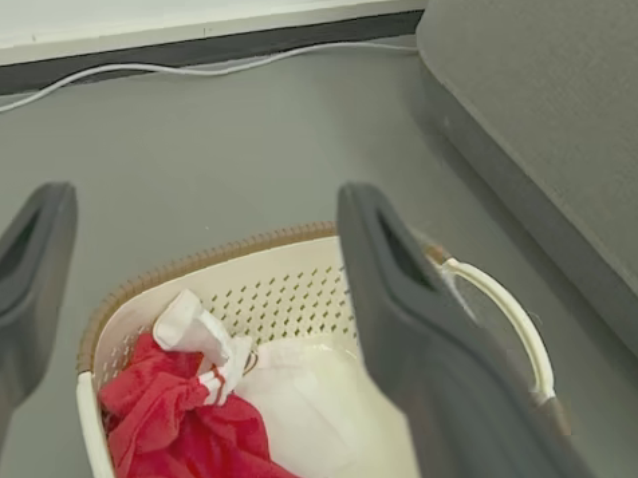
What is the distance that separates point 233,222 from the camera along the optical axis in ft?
1.953

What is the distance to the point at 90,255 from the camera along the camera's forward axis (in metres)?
0.528

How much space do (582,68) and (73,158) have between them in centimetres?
42.8

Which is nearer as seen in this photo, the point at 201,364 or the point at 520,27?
the point at 201,364

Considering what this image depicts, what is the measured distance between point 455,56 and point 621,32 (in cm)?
15.3

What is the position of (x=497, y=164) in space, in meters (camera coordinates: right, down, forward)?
(0.159, -0.069, 0.634)

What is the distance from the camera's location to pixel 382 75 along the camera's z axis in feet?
2.580

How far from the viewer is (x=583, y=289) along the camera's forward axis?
61.0 cm

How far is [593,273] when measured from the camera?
1.925 feet

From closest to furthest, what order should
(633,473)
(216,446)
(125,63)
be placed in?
1. (216,446)
2. (633,473)
3. (125,63)

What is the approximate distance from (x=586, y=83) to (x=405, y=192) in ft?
0.657

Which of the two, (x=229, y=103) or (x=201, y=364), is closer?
(x=201, y=364)

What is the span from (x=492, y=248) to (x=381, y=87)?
8.97 inches

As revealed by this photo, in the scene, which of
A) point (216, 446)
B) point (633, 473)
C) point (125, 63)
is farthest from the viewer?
point (125, 63)

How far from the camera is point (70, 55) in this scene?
0.613m

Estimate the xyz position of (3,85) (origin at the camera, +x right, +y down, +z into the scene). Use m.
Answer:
(-0.304, -0.149, 0.589)

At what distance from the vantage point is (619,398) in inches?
23.71

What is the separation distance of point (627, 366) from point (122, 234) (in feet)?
1.446

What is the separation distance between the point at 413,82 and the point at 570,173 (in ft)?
0.913

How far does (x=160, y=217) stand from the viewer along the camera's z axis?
0.573 metres

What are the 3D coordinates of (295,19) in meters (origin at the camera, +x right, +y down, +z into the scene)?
(-0.024, -0.248, 0.733)

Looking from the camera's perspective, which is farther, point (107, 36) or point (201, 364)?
point (107, 36)

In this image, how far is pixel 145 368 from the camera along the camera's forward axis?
1.226ft
